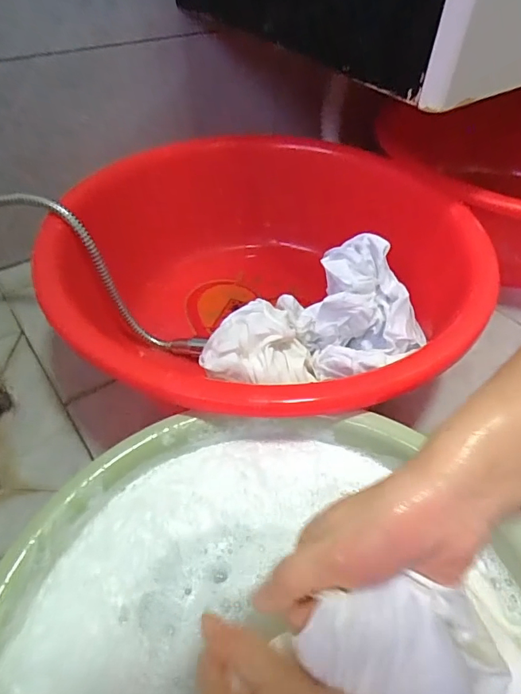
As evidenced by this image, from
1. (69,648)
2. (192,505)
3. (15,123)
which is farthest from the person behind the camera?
(15,123)

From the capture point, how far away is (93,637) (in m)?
0.287

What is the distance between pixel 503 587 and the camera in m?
0.317

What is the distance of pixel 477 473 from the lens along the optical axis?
0.226 m

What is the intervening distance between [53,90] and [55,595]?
564 millimetres

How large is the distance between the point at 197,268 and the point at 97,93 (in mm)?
271

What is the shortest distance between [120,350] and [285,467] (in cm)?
17.1

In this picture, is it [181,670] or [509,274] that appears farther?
[509,274]

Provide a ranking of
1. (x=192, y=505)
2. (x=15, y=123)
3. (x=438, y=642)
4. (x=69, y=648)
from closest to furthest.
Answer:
(x=438, y=642) < (x=69, y=648) < (x=192, y=505) < (x=15, y=123)

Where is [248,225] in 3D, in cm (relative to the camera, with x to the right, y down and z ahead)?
(-1.9, -19.4, 72.4)

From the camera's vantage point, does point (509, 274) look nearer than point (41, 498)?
No

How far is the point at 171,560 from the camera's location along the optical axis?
32.3cm

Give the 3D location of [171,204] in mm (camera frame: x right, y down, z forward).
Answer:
(-132, -212, 675)

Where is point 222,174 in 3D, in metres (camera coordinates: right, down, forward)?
(-0.057, -0.256, 0.673)

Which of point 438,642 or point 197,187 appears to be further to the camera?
point 197,187

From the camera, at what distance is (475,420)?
246 millimetres

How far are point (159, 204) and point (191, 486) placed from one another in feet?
1.503

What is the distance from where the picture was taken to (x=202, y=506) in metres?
0.347

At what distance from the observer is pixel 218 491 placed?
35.5 centimetres

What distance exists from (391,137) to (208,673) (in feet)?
2.785

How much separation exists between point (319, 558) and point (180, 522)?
0.145m

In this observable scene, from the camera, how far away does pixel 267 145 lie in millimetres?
670

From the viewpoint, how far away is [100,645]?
285mm
